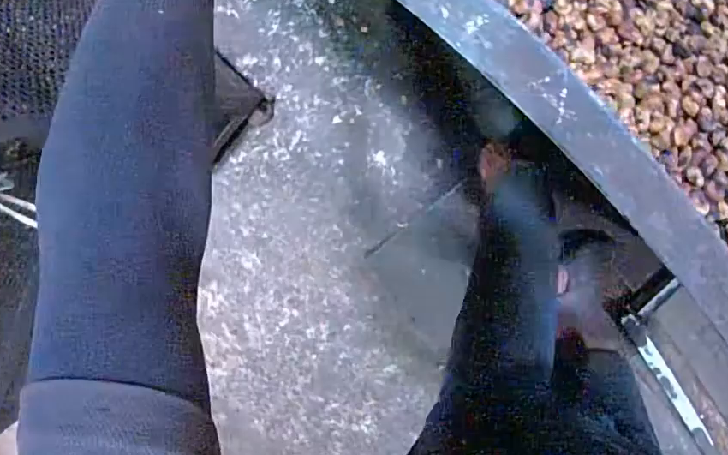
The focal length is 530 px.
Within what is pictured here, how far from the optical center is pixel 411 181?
1318 millimetres

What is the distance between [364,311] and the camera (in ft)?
4.787

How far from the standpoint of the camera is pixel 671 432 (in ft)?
3.855

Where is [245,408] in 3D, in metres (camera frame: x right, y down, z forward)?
(-0.410, 0.619, 1.699)

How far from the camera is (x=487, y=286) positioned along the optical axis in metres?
0.656

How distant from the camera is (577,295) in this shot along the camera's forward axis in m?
1.192

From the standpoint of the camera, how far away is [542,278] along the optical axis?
729mm

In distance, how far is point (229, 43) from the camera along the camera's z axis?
1.345 m

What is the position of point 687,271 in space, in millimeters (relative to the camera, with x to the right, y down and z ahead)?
(211, 25, 296)

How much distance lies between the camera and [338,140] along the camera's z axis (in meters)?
1.345

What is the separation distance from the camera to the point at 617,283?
120.0cm
